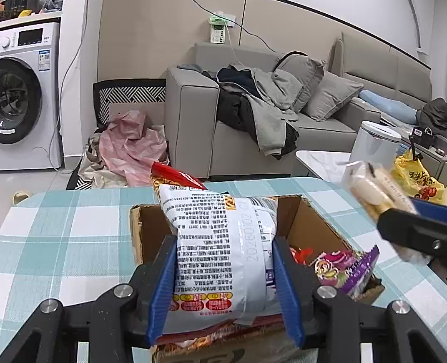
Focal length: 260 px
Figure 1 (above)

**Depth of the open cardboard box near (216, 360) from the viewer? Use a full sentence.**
The image puts the open cardboard box near (216, 360) at a depth of 0.19 m.

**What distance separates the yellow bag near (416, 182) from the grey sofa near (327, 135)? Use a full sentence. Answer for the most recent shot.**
distance from the yellow bag near (416, 182) to the grey sofa near (327, 135) is roughly 1.00 m

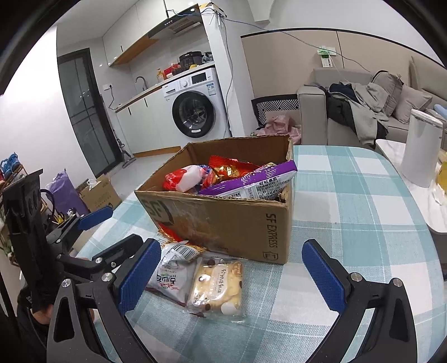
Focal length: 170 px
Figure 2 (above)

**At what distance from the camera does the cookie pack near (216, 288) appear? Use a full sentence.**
The estimated depth of the cookie pack near (216, 288) from the camera is 0.18 m.

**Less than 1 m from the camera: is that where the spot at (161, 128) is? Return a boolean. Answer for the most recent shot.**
false

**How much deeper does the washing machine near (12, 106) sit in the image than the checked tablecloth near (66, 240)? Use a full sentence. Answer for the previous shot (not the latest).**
The range offset of the washing machine near (12, 106) beyond the checked tablecloth near (66, 240) is 1.11 m.

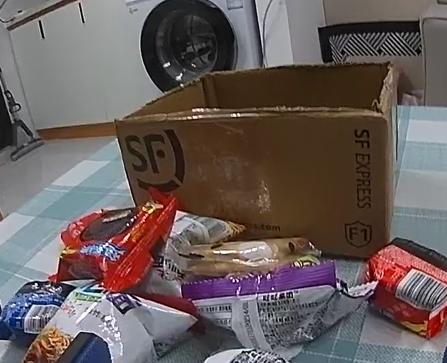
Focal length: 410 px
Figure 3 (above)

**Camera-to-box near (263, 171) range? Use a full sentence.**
The box near (263, 171) lies at roughly 0.28 m from the camera.

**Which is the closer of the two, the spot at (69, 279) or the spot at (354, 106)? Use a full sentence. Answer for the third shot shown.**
Of the spot at (69, 279) and the spot at (354, 106), the shallower in depth is the spot at (69, 279).

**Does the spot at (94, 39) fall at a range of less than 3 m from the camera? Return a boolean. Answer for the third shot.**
true

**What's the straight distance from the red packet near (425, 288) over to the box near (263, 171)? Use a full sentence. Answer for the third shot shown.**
The box near (263, 171) lies at a distance from the red packet near (425, 288) of about 0.13 m.

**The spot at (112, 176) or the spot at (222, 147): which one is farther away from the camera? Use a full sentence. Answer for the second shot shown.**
Measured from the camera, the farther of the spot at (112, 176) and the spot at (222, 147) is the spot at (112, 176).

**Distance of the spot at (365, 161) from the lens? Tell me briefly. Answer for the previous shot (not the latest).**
The spot at (365, 161) sits 0.34 m from the camera.

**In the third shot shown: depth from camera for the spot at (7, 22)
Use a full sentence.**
Relative to the camera, the spot at (7, 22) sits at a depth of 2.52 m.

